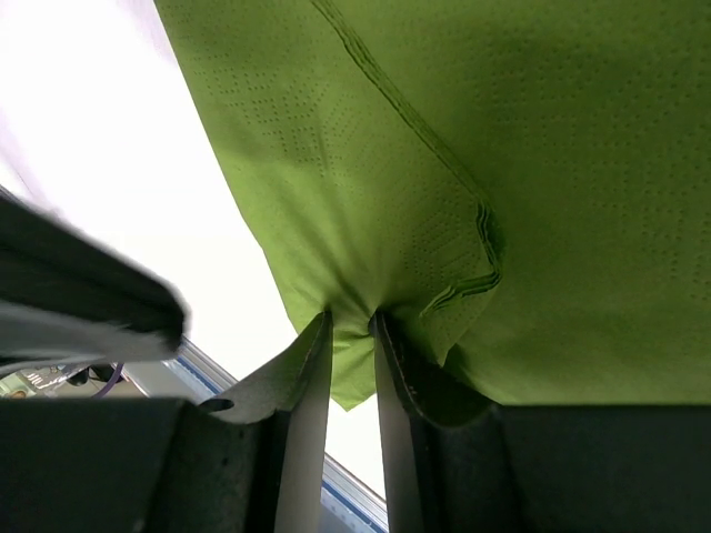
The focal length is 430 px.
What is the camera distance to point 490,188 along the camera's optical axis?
10.9 centimetres

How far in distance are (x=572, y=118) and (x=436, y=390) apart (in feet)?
0.201

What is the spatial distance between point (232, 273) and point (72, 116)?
126mm

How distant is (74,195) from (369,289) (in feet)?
0.932

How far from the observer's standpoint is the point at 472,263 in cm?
12.1

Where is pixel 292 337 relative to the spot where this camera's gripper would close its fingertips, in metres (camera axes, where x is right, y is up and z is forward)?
(-0.035, -0.024, 0.091)

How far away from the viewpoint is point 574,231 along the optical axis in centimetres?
10.1

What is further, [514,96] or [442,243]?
[442,243]

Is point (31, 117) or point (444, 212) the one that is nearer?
point (444, 212)

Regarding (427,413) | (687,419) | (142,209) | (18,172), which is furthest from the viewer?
(18,172)

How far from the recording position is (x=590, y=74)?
0.083 m

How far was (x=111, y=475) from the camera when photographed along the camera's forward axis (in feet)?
0.099

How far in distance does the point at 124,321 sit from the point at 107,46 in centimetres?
16.0

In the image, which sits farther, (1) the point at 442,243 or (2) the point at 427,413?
(1) the point at 442,243

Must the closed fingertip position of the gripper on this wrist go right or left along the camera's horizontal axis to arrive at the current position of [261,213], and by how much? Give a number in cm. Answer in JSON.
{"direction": "left", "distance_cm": 3.4}

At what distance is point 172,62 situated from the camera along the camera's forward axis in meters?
0.162

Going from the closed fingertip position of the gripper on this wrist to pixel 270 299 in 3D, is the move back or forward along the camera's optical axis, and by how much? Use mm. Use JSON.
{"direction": "forward", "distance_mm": 79}

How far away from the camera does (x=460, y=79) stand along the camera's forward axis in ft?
0.320

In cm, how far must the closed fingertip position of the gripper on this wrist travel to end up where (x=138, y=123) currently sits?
14.1

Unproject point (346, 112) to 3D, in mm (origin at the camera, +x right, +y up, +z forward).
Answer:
(-4, 42, 122)

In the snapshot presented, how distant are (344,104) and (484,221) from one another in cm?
5.0

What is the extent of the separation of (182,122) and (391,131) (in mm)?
106

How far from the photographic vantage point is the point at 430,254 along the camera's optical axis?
12.7 centimetres

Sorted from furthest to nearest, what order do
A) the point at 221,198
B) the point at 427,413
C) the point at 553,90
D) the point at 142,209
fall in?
the point at 142,209
the point at 221,198
the point at 553,90
the point at 427,413

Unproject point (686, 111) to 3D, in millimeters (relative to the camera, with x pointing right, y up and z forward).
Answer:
(59, 27, 78)

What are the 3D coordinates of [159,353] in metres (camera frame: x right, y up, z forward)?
(-0.040, -0.018, 0.085)

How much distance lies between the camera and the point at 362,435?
10.61 inches
